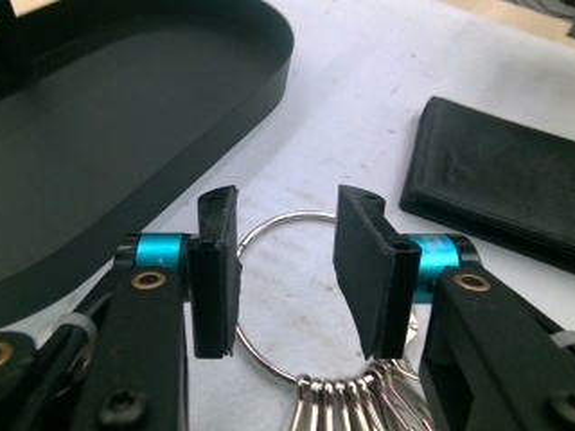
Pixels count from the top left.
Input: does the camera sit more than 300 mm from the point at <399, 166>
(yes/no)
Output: no
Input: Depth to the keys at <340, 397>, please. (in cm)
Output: 15 cm
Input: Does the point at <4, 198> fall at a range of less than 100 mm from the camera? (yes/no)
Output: no
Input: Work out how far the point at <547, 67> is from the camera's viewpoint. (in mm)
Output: 346 mm
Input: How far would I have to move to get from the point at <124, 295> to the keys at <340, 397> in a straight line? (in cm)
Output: 11 cm
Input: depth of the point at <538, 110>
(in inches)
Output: 12 in
